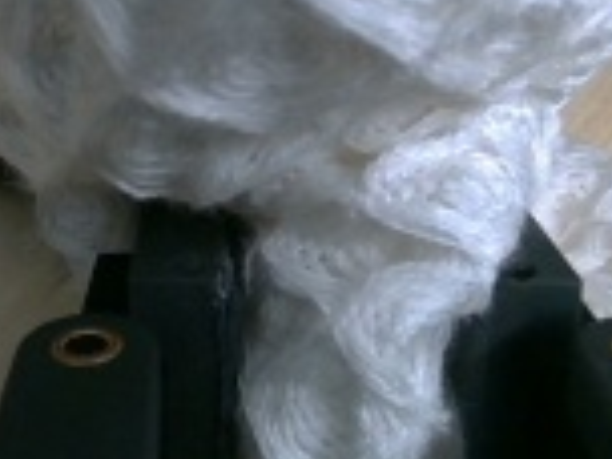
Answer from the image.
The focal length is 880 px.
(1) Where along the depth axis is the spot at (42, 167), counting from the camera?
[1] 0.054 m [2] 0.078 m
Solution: [2] 0.078 m
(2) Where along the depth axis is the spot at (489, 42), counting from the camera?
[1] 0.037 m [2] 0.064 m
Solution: [2] 0.064 m
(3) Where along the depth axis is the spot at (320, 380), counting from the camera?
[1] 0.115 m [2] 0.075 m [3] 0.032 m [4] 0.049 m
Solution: [2] 0.075 m
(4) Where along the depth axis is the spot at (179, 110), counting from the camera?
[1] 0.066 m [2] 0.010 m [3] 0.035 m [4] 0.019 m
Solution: [1] 0.066 m
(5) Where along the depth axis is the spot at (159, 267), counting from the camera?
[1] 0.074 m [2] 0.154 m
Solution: [1] 0.074 m
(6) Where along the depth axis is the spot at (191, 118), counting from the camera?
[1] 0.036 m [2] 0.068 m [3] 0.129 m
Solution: [2] 0.068 m
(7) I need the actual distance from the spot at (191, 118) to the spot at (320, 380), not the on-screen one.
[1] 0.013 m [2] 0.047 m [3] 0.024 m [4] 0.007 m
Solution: [3] 0.024 m
